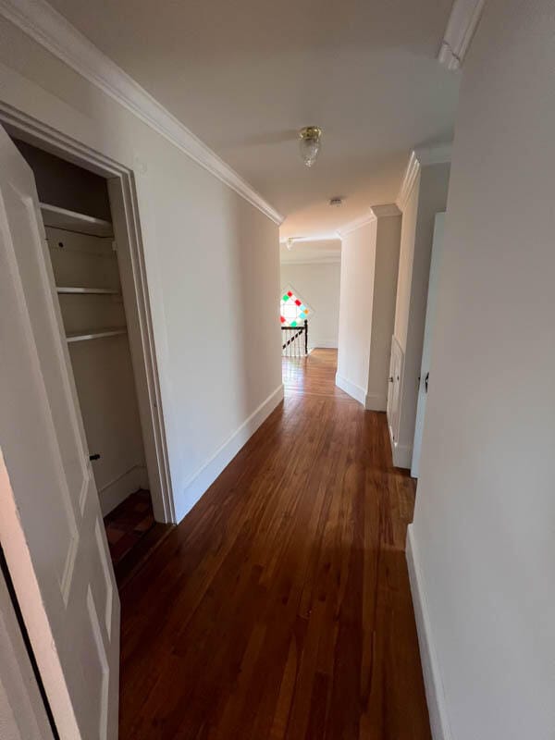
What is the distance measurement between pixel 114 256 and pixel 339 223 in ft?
9.78

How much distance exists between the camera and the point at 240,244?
105 inches

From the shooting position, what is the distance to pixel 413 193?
7.51 ft

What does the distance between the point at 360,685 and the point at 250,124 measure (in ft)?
8.71

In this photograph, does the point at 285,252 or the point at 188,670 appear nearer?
the point at 188,670

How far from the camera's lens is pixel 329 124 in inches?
64.2

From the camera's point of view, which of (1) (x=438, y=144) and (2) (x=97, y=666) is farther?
(1) (x=438, y=144)

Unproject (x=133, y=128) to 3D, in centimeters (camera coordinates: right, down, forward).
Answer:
(-70, -117, 143)

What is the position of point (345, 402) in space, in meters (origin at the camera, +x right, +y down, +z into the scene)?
(0.93, 0.45, 4.03)

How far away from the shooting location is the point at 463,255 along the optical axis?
1.01m

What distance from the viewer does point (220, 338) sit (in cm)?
240

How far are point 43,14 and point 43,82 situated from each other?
18 centimetres

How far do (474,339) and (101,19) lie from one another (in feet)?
5.37

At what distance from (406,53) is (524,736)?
2.02m

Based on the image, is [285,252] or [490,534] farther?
[285,252]

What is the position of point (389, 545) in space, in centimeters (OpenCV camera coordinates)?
(67, 104, 175)

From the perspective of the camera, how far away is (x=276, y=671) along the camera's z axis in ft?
3.84

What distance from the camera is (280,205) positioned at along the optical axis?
3.10 meters

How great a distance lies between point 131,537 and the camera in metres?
1.83

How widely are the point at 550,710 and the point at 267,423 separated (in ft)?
9.95

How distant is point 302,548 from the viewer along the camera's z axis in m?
1.74

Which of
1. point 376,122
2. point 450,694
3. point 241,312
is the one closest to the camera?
point 450,694

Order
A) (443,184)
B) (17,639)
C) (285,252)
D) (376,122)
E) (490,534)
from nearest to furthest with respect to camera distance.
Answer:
(17,639)
(490,534)
(376,122)
(443,184)
(285,252)
